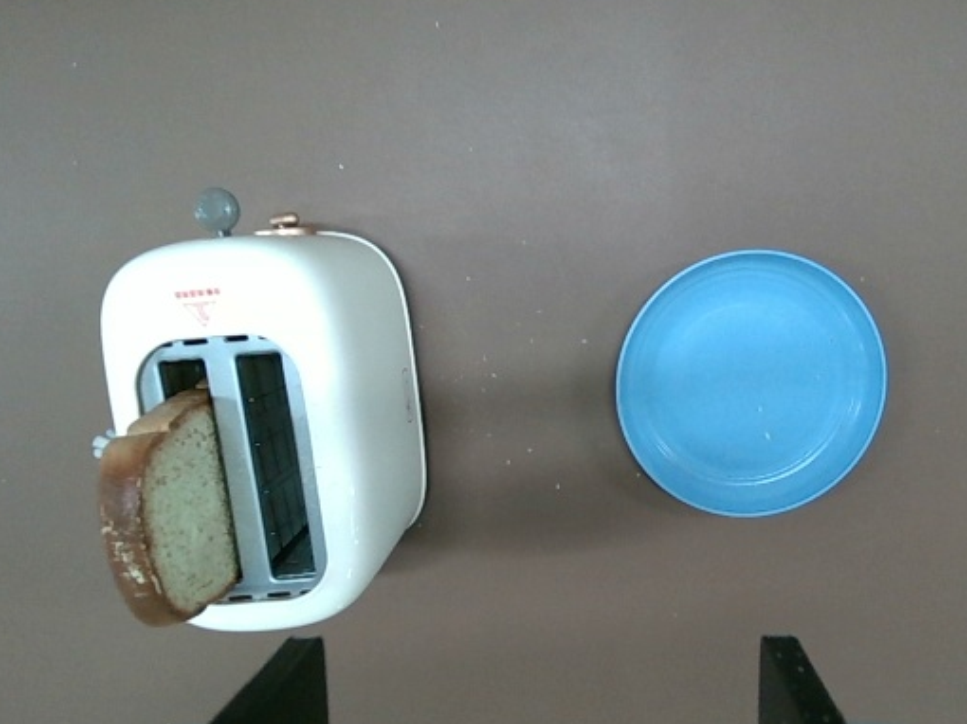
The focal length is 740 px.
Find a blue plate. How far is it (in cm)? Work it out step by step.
Pixel: (751, 361)
Endpoints: (617, 383), (886, 383)
Size in pixels = 886 − 617 = 269 px
True size ≈ 19.8 cm
Distance from the camera = focal length × true size ÷ size in pixels = 740 × 19.8 ÷ 269 = 54.5 cm
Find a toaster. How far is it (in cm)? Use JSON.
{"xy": [285, 317], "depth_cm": 38.6}
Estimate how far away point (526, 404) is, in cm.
56.0
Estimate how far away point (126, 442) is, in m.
0.34
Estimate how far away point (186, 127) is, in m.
0.52
